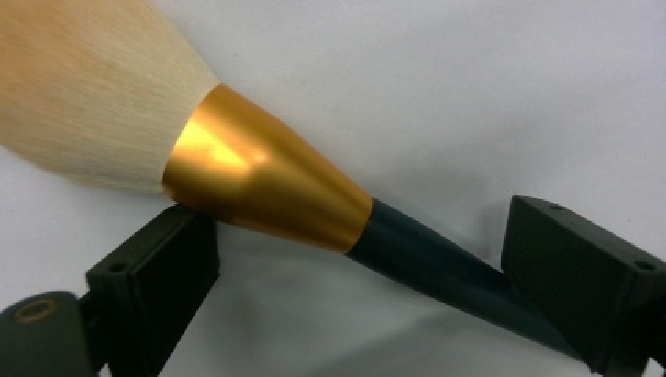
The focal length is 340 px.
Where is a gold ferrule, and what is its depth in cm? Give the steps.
Pixel: (245, 173)
Edges: (181, 133), (365, 226)
Apparent size = sqrt((365 - 181)^2 + (226 - 133)^2) = 206 px
Real size: about 4.6 cm
Depth = focal length * real size / apparent size = 340 * 4.6 / 206 = 7.6 cm
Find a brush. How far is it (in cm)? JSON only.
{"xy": [123, 117], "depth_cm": 7.3}
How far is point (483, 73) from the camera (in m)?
0.096
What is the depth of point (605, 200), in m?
0.103
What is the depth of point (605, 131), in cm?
10.0
